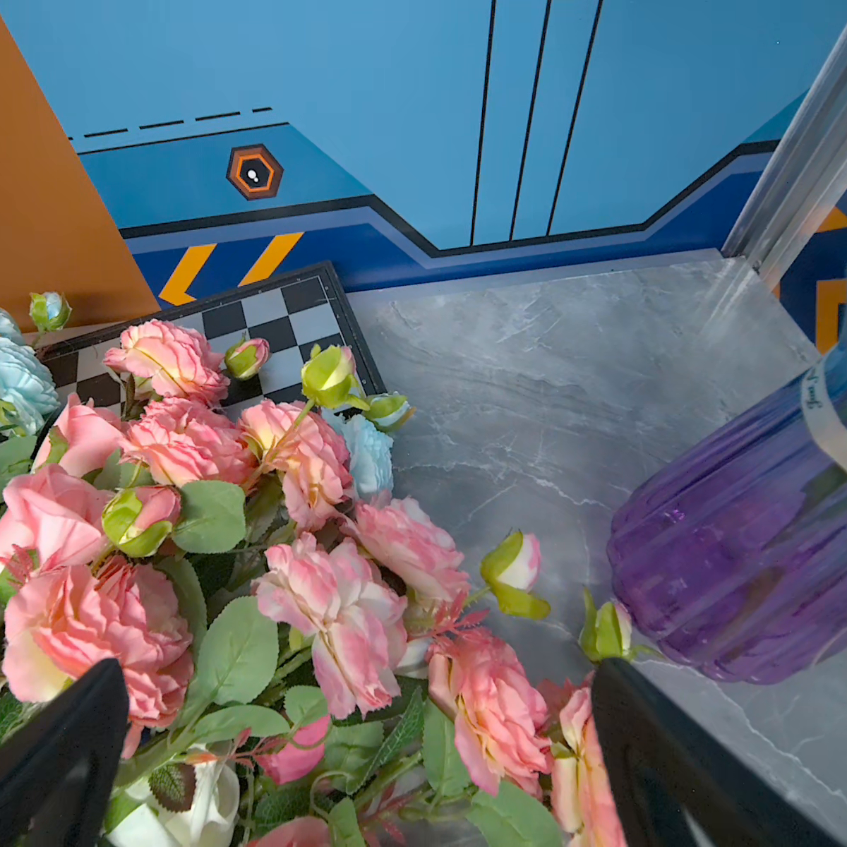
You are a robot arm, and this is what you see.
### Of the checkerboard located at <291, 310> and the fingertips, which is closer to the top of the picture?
the checkerboard located at <291, 310>

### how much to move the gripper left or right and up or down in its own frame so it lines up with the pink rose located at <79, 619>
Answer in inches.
left by 4.1 in; down by 2.1 in

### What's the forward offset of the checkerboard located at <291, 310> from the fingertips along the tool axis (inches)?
13.2 in

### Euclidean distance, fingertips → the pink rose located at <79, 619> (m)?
0.133 m

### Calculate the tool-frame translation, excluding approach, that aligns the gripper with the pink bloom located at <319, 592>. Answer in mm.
left by 17 mm; down by 56 mm

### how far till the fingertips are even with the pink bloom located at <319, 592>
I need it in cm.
7.7 cm

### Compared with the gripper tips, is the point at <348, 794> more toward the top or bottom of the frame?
bottom

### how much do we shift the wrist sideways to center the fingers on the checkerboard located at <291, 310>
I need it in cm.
left by 6.1 cm

